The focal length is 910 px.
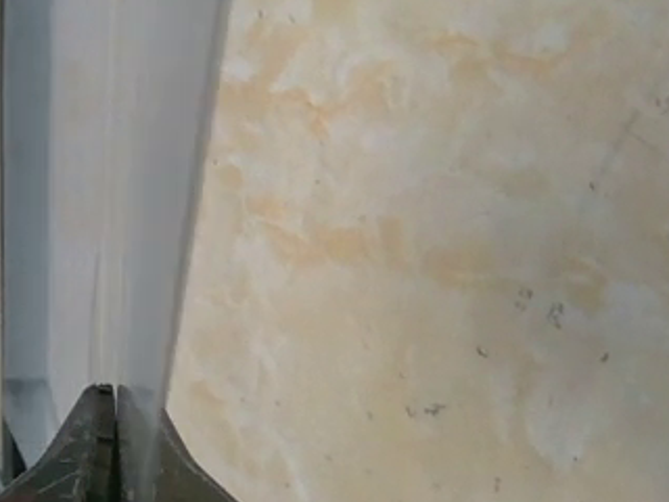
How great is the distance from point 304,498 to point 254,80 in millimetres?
107

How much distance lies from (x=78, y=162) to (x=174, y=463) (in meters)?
0.238

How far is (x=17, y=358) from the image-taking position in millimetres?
409

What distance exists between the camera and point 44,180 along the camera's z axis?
1.162 ft

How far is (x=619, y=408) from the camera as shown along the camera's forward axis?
0.155m

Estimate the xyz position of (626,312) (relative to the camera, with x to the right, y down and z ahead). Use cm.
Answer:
(4.4, 1.0, 15.2)

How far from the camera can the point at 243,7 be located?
0.226 metres

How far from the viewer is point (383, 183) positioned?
194mm

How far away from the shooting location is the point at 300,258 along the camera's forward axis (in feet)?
0.723

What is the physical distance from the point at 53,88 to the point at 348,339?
18.5cm

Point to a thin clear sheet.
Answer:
(126, 86)

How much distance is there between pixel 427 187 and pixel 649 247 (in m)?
0.047

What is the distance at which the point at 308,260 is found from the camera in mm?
219

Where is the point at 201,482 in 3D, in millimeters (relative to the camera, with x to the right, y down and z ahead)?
(-15, 26, 101)

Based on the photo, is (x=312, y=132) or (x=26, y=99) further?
(x=26, y=99)

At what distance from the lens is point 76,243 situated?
0.336m

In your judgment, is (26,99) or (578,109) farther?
(26,99)

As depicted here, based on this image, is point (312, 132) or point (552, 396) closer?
point (552, 396)
